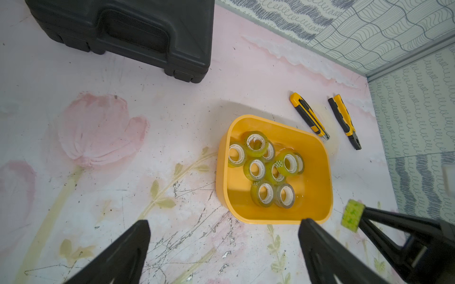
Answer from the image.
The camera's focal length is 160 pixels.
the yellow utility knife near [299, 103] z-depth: 41.6 cm
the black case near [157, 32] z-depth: 25.4 cm
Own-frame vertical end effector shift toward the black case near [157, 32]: up
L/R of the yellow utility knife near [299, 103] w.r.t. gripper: right
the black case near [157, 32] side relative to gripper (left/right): left
